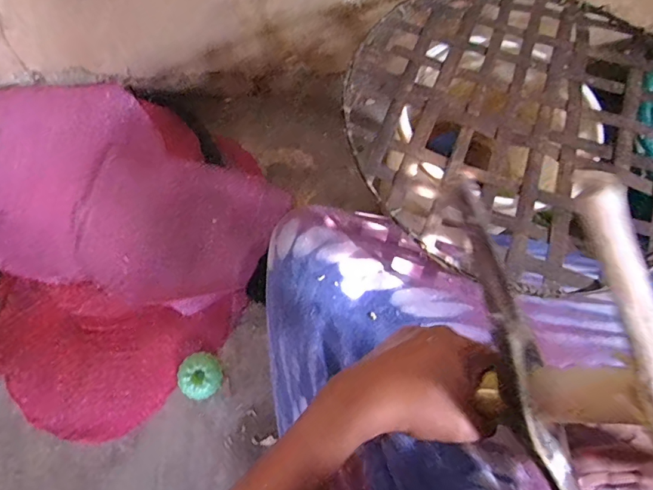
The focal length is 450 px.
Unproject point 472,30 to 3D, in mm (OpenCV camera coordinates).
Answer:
(184, -272, 566)

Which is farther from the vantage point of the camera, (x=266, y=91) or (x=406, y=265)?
(x=266, y=91)

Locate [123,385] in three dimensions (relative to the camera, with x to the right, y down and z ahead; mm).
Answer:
(-281, 193, 623)

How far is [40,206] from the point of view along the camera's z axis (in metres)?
0.691

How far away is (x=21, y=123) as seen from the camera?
2.355 feet

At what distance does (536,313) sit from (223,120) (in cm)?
56.5

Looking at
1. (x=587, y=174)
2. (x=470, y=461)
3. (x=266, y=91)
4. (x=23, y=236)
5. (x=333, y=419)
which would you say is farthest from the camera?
(x=266, y=91)

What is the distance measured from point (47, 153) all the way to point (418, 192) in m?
0.610

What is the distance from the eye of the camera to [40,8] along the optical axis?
1.992 ft

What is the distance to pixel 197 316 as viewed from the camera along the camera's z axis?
655 millimetres

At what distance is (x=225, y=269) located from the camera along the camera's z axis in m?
0.681

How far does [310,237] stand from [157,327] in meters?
0.278

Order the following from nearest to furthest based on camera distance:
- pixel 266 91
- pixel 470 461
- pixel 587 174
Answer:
pixel 587 174 < pixel 470 461 < pixel 266 91

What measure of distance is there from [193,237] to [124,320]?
154 mm

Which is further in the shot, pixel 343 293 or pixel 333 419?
pixel 343 293

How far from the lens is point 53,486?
580mm

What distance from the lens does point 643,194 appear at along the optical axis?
497 millimetres

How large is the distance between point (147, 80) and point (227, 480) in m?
0.629

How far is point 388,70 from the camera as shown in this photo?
53.8 cm

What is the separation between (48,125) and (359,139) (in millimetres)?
556

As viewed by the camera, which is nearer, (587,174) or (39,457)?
(587,174)

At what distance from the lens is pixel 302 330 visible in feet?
1.658

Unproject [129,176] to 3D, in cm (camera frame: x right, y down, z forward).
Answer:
(-32.4, -11.3, 71.6)
